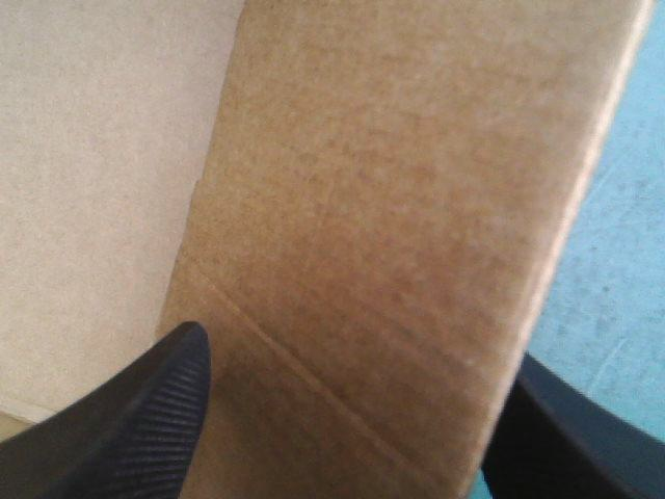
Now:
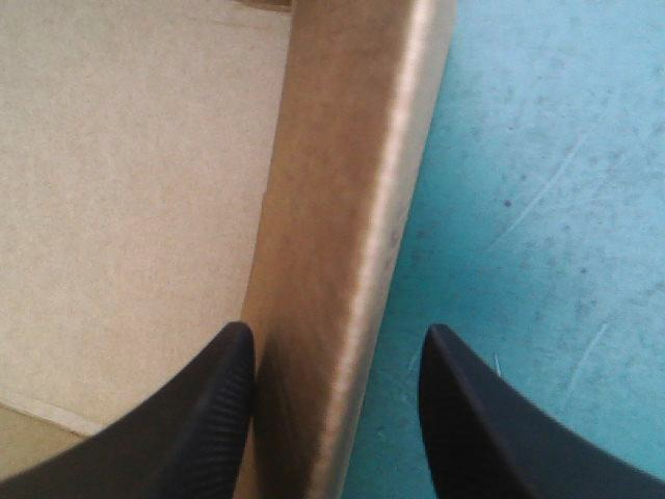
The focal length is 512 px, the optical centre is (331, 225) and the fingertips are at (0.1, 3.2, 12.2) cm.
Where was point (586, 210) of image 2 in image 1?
[612, 233]
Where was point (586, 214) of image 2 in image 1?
[612, 237]
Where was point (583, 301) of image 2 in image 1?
[604, 318]
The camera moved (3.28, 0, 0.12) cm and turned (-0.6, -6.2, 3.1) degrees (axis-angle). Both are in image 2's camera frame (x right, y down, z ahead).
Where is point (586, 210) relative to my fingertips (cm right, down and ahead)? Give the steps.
In image 1: (612, 233)
Lens distortion: small
With the camera's turn undone = (612, 233) rotated by (0.6, 6.2, -3.1) degrees = (689, 210)
Parallax in x = 689 − 586 = 103 px
Pixels from centre = 689 − 331 = 358 px
Depth = (focal length × move right − pixels from centre × move ahead) ÷ parallax = (512 × 3.28 − 358 × 0.12) ÷ 103 = (1679.36 − 42.96) ÷ 103 = 1636.4 ÷ 103 = 15.9 cm
Right of the camera = (x − centre x) × depth ÷ focal length = (586 − 331) × 15.9 ÷ 512 = 7.9 cm
Down from the camera = (y − centre y) × depth ÷ focal length = (210 − 225) × 15.9 ÷ 512 = -0.5 cm
Offset = (right, down, depth) − fingertips = (7.9, -0.5, 15.9) − (0.1, 3.2, 12.2) = (7.8, -3.7, 3.7) cm
Between the fingers? no
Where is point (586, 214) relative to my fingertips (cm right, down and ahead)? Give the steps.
In image 1: (612, 237)
Lens distortion: small
With the camera's turn undone = (612, 237) rotated by (0.6, 6.2, -3.1) degrees = (689, 214)
Parallax in x = 689 − 586 = 103 px
Pixels from centre = 689 − 331 = 358 px
Depth = (focal length × move right − pixels from centre × move ahead) ÷ parallax = (512 × 3.28 − 358 × 0.12) ÷ 103 = (1679.36 − 42.96) ÷ 103 = 1636.4 ÷ 103 = 15.9 cm
Right of the camera = (x − centre x) × depth ÷ focal length = (586 − 331) × 15.9 ÷ 512 = 7.9 cm
Down from the camera = (y − centre y) × depth ÷ focal length = (214 − 225) × 15.9 ÷ 512 = -0.3 cm
Offset = (right, down, depth) − fingertips = (7.9, -0.3, 15.9) − (0.1, 3.2, 12.2) = (7.8, -3.5, 3.7) cm
Between the fingers? no
